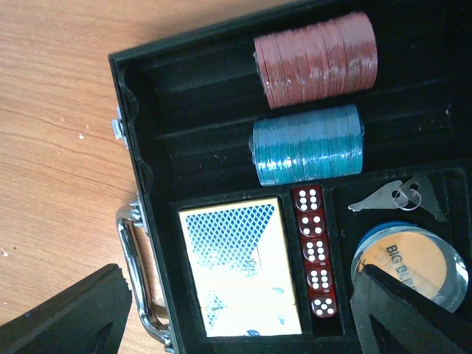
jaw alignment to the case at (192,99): left by 3.2 centimeters, up by 3.5 centimeters
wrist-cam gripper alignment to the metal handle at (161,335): left by 5.8 centimeters, down by 12.5 centimeters
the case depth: 19.0 centimeters
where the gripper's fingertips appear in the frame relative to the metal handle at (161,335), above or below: above
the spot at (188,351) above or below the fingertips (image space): below
